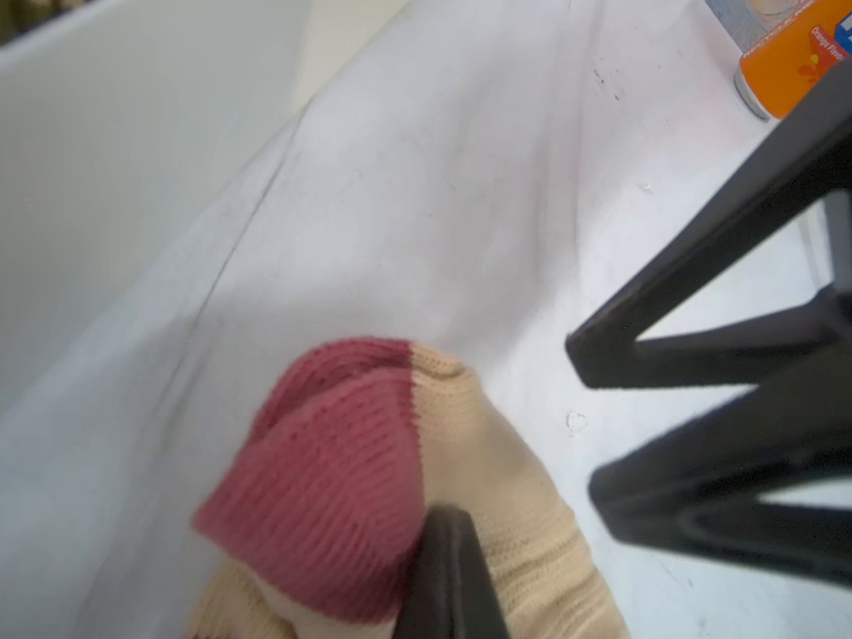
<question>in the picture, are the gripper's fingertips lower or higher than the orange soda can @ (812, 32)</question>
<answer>lower</answer>
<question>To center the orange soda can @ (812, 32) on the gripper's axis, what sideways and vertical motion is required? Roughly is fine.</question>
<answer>28 centimeters to the right, 12 centimeters up</answer>
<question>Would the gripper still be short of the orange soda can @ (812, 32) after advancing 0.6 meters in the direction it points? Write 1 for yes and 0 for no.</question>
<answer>0</answer>
